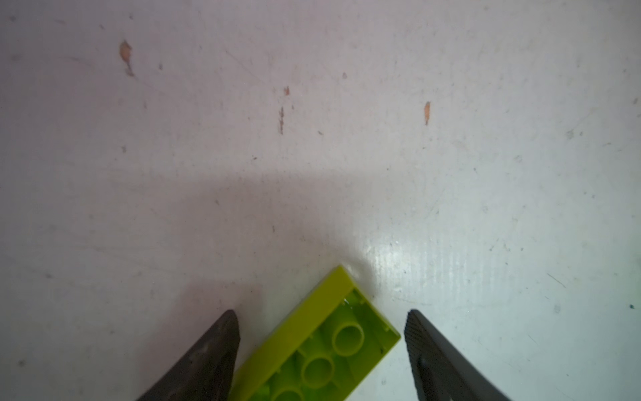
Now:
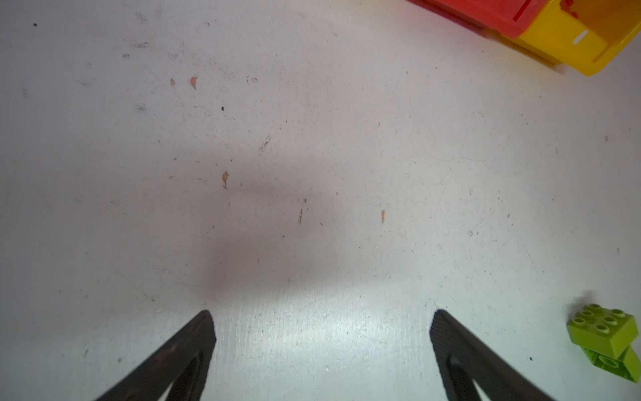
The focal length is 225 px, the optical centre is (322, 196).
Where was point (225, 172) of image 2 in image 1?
[124, 43]
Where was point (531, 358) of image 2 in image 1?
[631, 305]
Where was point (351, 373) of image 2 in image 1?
hidden
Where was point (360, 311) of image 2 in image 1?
[392, 265]
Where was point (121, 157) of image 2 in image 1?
out of view
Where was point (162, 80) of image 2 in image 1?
out of view
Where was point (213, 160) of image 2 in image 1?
[94, 19]
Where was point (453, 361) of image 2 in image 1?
on the gripper
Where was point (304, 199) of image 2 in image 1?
[286, 90]
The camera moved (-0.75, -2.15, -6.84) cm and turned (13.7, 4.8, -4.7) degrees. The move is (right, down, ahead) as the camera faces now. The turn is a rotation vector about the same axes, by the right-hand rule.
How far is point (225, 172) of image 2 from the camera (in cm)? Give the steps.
Same point in image 1: (124, 43)
Lens distortion: small, but non-square pixels can throw off triangulation
Depth ≈ 15.1 cm
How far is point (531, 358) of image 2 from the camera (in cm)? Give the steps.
Same point in image 1: (631, 305)
Lens distortion: small, but non-square pixels can throw off triangulation
Depth ≈ 22.1 cm
